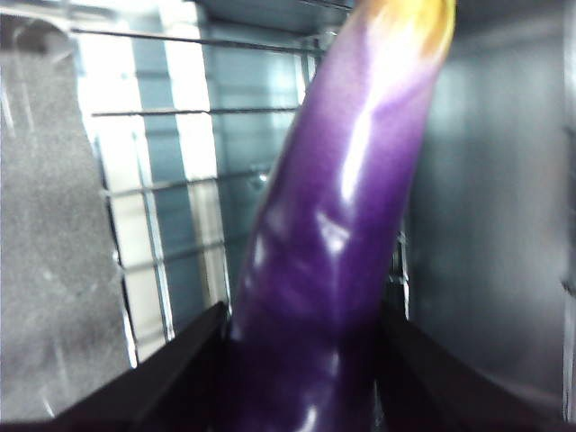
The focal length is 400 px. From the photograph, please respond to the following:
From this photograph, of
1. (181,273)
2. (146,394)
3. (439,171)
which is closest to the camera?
(146,394)

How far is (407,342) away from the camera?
9.1 centimetres

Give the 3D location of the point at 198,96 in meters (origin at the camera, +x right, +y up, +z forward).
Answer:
(-0.052, 0.063, 0.218)

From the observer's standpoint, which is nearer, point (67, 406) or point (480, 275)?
point (67, 406)

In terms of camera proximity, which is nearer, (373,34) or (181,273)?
(373,34)

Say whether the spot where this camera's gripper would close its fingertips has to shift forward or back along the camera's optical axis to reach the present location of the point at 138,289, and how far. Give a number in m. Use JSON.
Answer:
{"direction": "forward", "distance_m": 0.083}

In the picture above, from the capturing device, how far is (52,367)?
0.588 feet

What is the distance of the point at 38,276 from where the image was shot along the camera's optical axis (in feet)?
0.568

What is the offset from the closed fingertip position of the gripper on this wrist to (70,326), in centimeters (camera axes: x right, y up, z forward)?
(-10.2, -2.1, 6.1)

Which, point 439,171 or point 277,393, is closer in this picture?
point 277,393

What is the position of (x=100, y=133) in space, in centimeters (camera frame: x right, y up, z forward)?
(-9.0, 3.7, 18.8)

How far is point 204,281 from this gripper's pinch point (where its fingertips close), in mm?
120

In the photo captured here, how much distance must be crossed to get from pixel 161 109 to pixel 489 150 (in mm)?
199

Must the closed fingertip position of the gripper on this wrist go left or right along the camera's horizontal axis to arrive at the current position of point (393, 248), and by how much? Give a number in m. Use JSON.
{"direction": "right", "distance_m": 0.022}

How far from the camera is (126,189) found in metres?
0.197

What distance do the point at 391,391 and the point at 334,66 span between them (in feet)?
0.246

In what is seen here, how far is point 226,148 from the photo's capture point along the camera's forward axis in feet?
0.757

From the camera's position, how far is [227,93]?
229 mm

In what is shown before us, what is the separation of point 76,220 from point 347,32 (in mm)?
149

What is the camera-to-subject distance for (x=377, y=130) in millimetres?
86

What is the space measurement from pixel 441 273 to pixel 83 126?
0.798ft

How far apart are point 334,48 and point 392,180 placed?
0.033m

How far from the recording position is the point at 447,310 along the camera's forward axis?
0.976 feet

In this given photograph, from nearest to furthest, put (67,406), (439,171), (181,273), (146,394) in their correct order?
1. (146,394)
2. (67,406)
3. (181,273)
4. (439,171)

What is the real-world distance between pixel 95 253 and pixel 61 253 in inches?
0.57

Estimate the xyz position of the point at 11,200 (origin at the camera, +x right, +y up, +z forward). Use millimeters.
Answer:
(-115, 6, 164)

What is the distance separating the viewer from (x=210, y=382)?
0.099 m
